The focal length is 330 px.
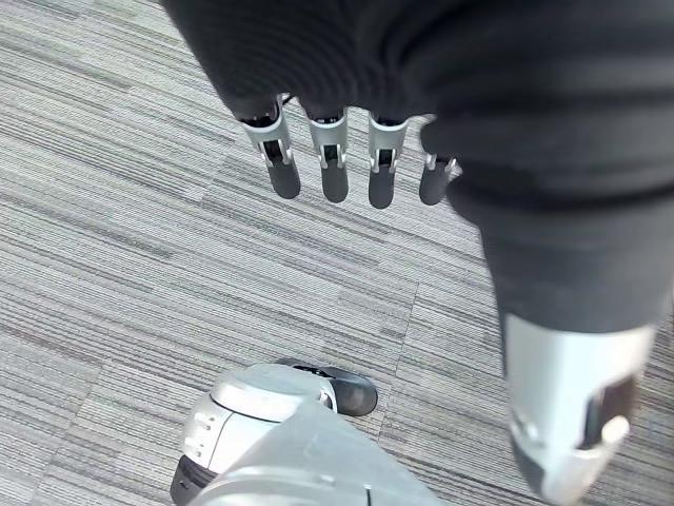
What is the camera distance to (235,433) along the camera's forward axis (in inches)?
7.59

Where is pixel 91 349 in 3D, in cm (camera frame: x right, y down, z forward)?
(-37.9, 11.3, 49.5)

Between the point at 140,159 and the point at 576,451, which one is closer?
the point at 576,451

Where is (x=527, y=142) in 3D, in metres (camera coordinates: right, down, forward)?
(0.027, -0.019, 0.049)

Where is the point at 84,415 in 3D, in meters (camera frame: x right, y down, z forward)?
(-0.384, 0.210, 0.489)

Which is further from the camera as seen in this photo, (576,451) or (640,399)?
(640,399)

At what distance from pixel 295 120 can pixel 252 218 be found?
0.743ft

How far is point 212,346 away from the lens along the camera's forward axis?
510 millimetres

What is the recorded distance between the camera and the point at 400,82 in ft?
0.21

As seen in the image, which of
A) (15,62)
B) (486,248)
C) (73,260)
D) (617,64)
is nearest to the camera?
(617,64)

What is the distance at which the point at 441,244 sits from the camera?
2.007 feet

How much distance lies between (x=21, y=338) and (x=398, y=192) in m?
0.65

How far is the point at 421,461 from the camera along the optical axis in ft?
1.63

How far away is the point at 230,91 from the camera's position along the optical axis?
83 mm

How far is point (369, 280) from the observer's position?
0.57 metres

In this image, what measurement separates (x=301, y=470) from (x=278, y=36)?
9.2 centimetres

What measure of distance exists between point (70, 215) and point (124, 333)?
0.720 ft

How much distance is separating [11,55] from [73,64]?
11.8 centimetres

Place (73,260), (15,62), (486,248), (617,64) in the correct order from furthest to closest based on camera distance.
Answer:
(15,62), (73,260), (486,248), (617,64)

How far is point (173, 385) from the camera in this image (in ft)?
1.62

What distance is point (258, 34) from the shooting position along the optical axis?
6.2cm

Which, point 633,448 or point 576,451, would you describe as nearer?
point 576,451
